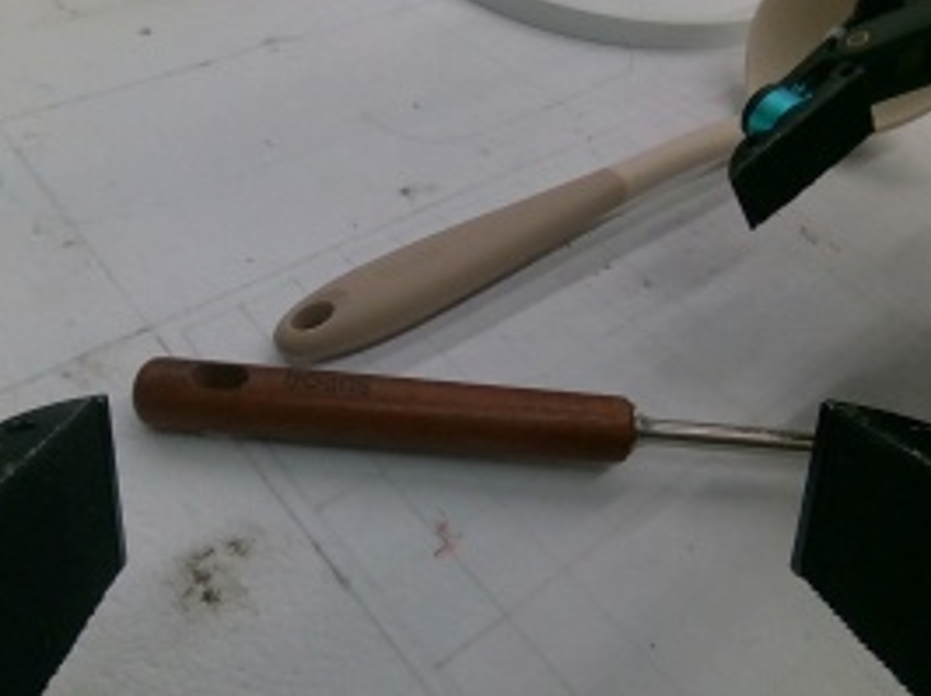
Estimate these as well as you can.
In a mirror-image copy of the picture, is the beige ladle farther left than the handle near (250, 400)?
yes
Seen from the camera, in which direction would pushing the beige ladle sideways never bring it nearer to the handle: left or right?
right
